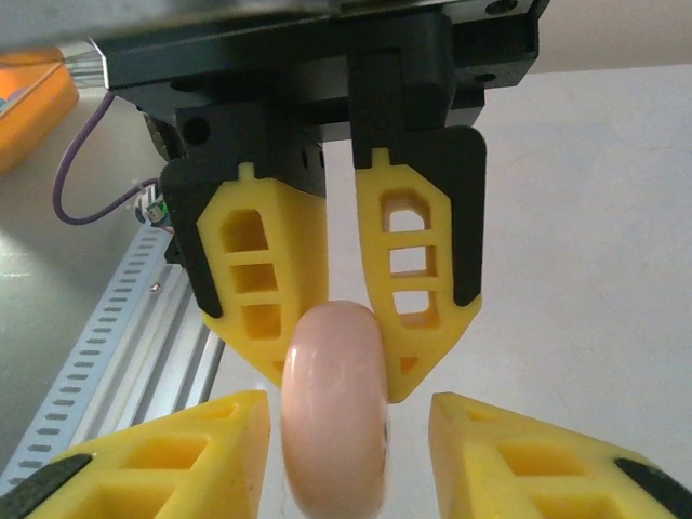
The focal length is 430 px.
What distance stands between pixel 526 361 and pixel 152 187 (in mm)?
418

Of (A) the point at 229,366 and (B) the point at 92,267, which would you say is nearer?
(A) the point at 229,366

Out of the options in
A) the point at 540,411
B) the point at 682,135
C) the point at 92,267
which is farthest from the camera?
the point at 682,135

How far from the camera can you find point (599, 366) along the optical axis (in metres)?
0.297

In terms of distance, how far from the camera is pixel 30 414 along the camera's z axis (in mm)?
323

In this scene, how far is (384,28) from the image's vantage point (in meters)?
0.077

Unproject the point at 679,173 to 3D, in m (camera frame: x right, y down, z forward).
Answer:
(0.330, -0.085, 0.414)

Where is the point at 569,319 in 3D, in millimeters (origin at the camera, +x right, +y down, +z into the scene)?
(173, 46, 323)

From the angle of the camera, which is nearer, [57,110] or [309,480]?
[309,480]

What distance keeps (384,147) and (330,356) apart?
1.65 inches

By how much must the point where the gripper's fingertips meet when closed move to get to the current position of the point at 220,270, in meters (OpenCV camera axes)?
(-0.030, -0.031, 0.003)

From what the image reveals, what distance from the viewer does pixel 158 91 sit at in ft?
0.289

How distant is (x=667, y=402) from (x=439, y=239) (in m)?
0.285

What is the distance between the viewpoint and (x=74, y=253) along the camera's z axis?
1.440 feet

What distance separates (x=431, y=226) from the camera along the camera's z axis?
0.088m

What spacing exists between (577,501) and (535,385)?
0.860 ft

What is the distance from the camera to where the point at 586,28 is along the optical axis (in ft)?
1.940

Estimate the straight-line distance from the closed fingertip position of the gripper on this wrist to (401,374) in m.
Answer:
0.016

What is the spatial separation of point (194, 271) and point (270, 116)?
0.039 metres

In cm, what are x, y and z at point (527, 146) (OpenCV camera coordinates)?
(20.3, -12.5, 46.8)

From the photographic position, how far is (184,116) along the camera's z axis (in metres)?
0.089

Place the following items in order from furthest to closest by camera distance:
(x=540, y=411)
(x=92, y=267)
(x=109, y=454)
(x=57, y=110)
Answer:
(x=57, y=110) → (x=92, y=267) → (x=540, y=411) → (x=109, y=454)

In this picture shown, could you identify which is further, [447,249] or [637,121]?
[637,121]

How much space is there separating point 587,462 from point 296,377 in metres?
0.050

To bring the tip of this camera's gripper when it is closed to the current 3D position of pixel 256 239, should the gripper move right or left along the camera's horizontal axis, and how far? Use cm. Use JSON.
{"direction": "left", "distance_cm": 2.2}

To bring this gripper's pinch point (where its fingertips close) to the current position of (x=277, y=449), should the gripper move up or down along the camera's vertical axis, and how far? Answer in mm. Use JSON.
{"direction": "down", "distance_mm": 94}

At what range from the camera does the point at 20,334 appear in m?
0.377
